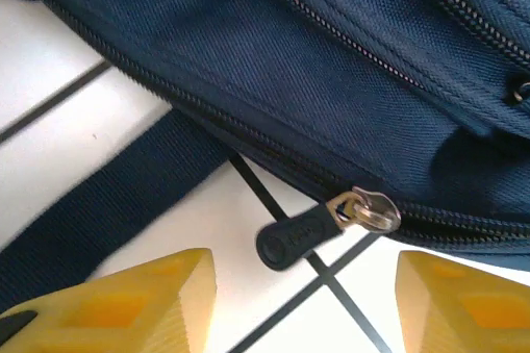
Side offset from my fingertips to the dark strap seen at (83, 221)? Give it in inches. Left by 2.6 in
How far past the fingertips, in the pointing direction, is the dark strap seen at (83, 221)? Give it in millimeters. 27 mm
